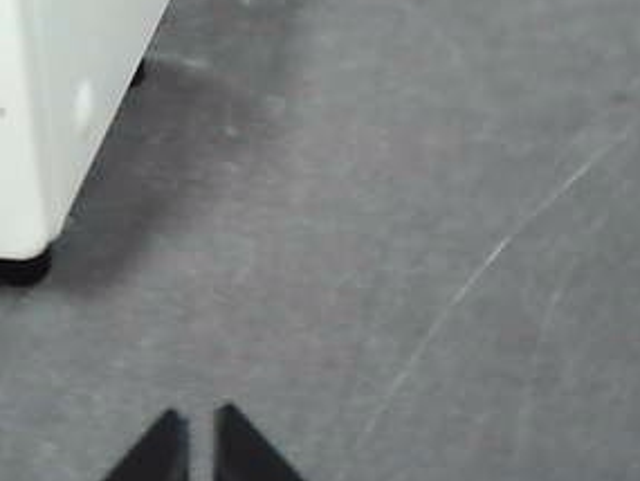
[request] distance the surface at (277, 37) and the surface at (322, 277)
Use centimetres. Round it.
[reply] 19 centimeters
[request] How far does the camera sit from the surface at (322, 277)? Use centimetres. Round it.
[reply] 34 centimeters
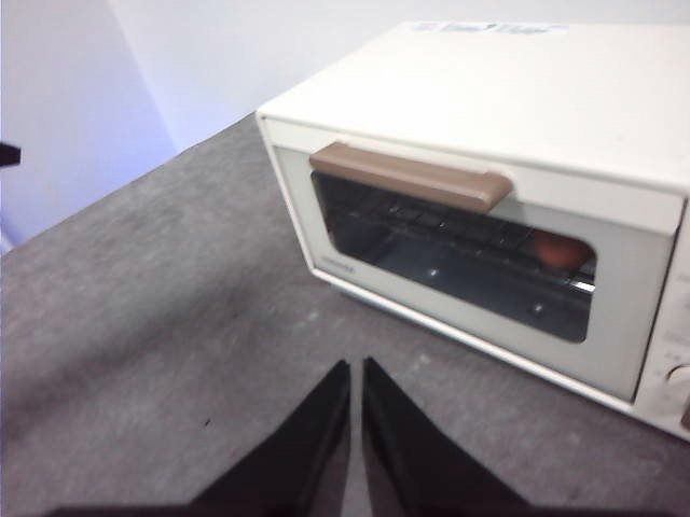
[request] distance the surface at (115, 493) and the surface at (353, 45)
Use centimetres. Round it.
[reply] 75 centimeters
[request] How far does the camera sit from the surface at (469, 349)? Use centimetres. Round it.
[reply] 41 centimeters
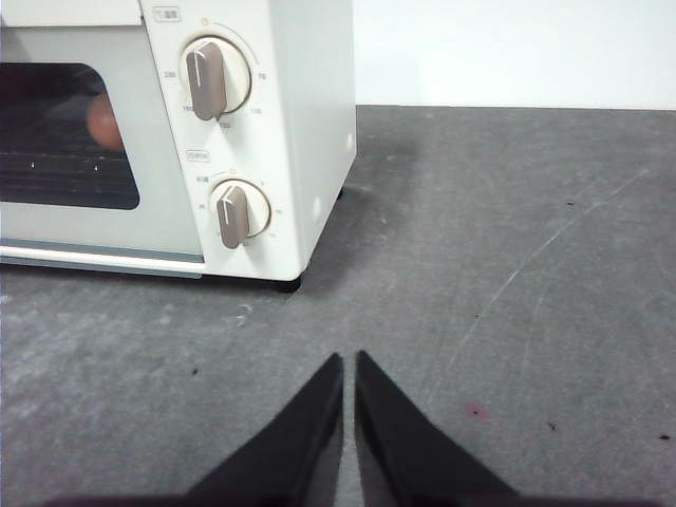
[request] distance the surface at (429, 22) and the surface at (514, 117)
Use centimetres. Round it.
[reply] 16 centimeters
[request] How far does the camera sit from the surface at (267, 421)? Use centimetres. Round it.
[reply] 25 centimeters
